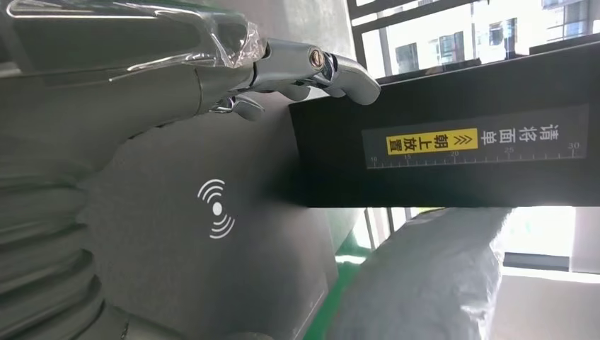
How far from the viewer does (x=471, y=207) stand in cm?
31.4

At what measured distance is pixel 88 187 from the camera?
16.3 cm
